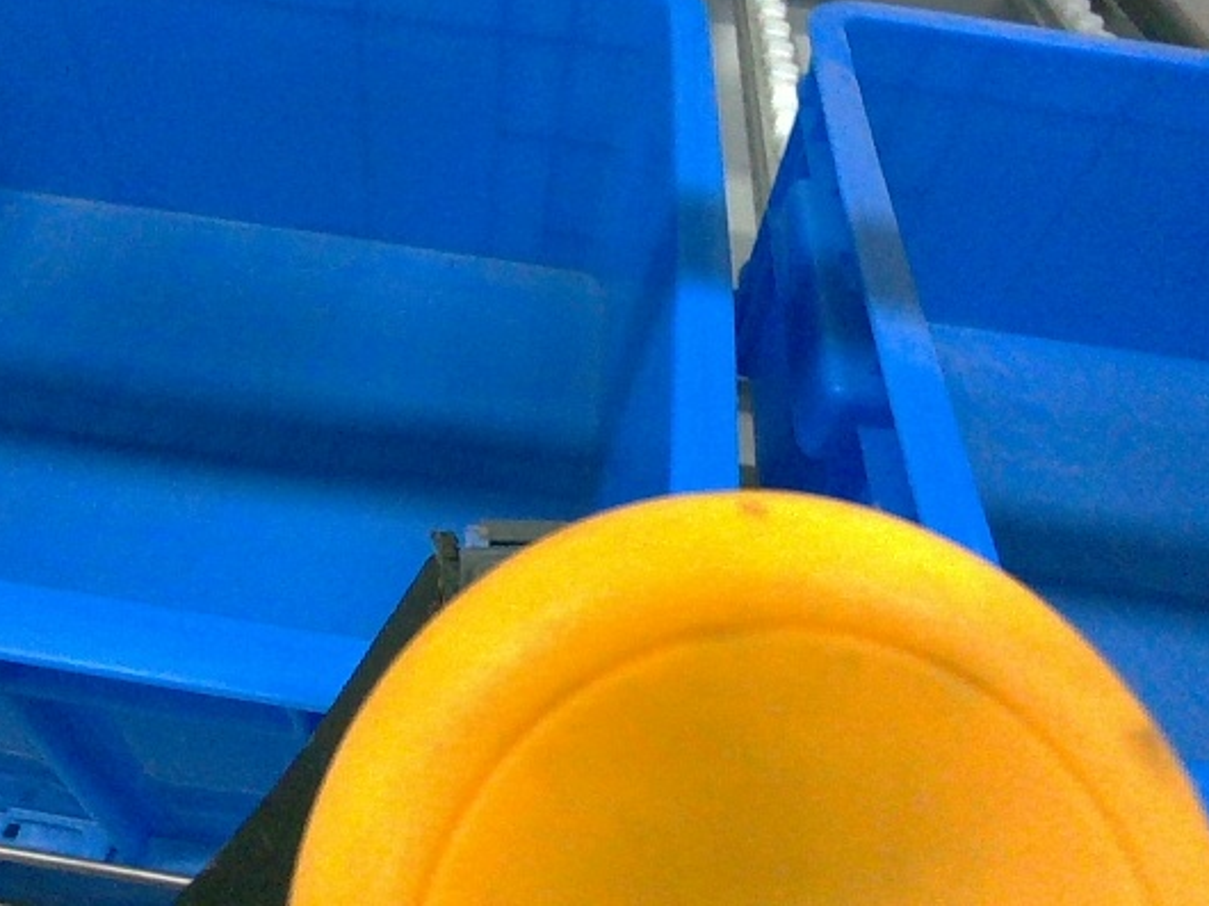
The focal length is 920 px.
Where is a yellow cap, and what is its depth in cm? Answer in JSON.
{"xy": [774, 699], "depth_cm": 6.3}
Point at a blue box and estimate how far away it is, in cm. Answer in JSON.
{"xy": [982, 325], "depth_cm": 48.2}
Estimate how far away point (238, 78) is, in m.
0.421
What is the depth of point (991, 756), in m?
0.061
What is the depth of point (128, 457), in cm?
38.9
